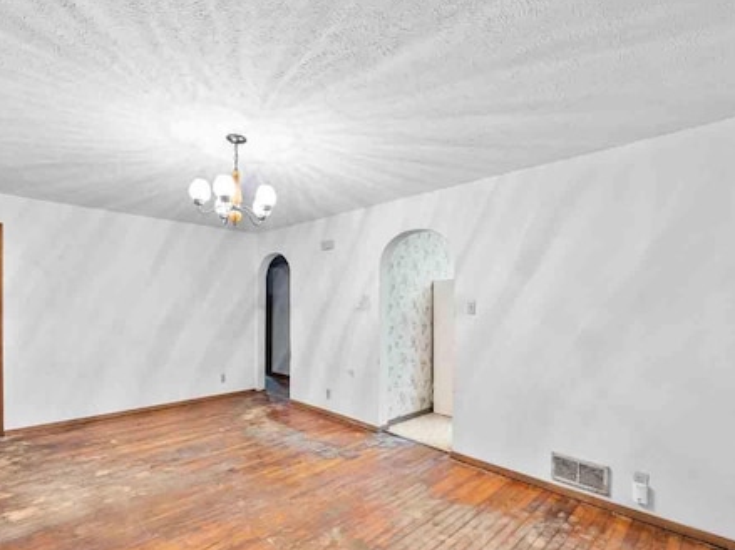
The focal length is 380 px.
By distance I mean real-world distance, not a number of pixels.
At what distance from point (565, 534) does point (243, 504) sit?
2044 millimetres

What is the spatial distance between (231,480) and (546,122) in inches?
128

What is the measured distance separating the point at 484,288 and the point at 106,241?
418 centimetres

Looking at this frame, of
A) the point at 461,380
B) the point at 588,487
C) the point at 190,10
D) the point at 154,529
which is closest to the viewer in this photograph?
the point at 190,10

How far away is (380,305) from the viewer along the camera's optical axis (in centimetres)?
416

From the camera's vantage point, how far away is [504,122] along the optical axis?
243 cm

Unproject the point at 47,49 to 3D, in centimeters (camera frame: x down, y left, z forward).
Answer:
(-92, 133, 158)

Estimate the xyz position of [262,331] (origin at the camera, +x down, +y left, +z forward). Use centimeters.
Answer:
(90, 163, 567)

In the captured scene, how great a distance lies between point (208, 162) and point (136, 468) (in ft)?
8.26

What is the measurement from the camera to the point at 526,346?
3.09 metres

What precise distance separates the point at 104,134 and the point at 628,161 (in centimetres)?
339

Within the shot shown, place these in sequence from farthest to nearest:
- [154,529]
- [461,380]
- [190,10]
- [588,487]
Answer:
[461,380] > [588,487] > [154,529] > [190,10]

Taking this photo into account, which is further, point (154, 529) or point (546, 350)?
point (546, 350)

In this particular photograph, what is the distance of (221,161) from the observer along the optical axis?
2.84 metres

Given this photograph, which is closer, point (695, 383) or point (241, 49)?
point (241, 49)

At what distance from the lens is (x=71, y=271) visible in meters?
4.04

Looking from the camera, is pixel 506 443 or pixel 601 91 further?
pixel 506 443

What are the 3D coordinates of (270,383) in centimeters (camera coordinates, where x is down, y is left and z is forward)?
(188, 167, 626)

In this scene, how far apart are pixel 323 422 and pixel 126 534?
96.8 inches

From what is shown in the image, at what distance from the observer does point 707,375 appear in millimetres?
2383

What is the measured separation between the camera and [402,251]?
4496 mm

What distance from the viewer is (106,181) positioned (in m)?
3.30

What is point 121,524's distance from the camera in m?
2.14
